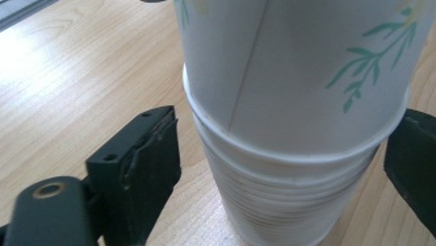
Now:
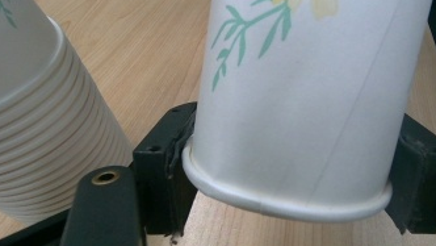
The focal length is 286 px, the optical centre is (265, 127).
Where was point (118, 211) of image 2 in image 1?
on the gripper
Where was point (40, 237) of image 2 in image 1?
on the gripper
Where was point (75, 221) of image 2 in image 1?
on the gripper
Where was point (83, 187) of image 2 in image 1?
on the gripper
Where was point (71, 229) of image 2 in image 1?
on the gripper
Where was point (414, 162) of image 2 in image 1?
on the gripper
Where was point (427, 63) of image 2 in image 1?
out of view
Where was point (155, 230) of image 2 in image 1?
on the gripper
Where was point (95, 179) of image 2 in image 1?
on the gripper
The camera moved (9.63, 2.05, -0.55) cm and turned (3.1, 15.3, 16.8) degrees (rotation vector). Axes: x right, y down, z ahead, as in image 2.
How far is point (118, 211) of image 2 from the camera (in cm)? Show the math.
In image 1: it moves with the camera, so can't triangulate
Depth by eye ≈ 6.0 cm
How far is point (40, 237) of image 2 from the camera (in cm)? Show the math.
In image 1: it moves with the camera, so can't triangulate
Depth by eye ≈ 6.1 cm
